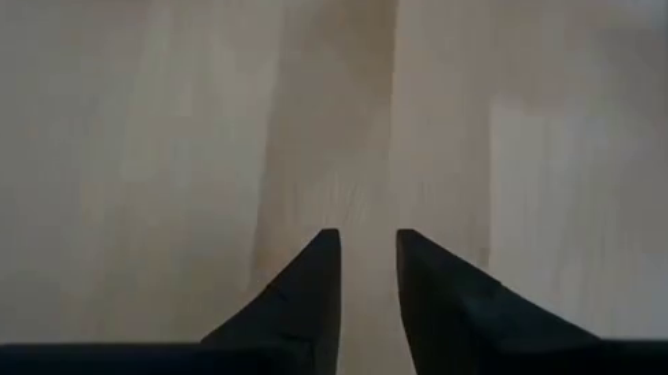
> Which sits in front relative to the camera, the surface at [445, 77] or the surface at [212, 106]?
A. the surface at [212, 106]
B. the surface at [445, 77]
A.
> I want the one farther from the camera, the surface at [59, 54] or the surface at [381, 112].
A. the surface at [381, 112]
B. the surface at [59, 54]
A.
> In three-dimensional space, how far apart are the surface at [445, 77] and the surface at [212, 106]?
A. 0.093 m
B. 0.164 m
A.
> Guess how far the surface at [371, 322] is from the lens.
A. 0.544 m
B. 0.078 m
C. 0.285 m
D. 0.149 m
D.
